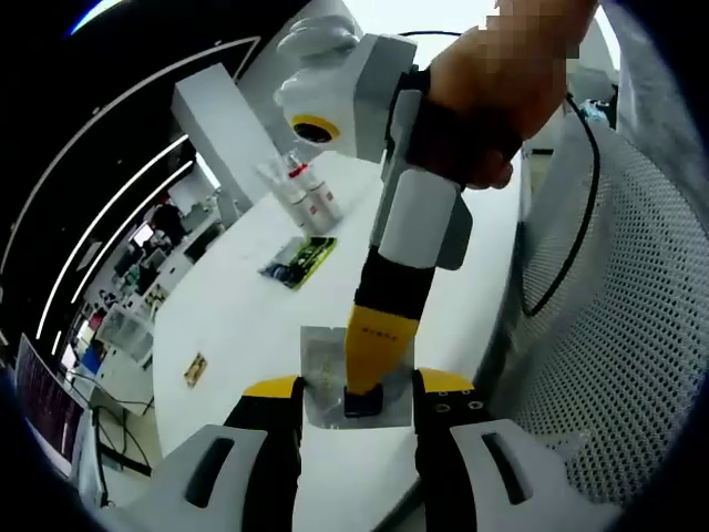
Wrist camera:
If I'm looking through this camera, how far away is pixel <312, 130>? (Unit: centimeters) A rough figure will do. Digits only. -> 11
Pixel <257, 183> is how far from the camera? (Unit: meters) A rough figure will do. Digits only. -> 2.67
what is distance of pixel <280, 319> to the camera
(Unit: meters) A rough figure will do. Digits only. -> 0.32
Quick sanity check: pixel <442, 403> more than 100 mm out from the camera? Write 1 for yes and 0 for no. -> 0
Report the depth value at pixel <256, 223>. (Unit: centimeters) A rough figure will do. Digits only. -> 79
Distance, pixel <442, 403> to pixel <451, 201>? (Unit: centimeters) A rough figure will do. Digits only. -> 8
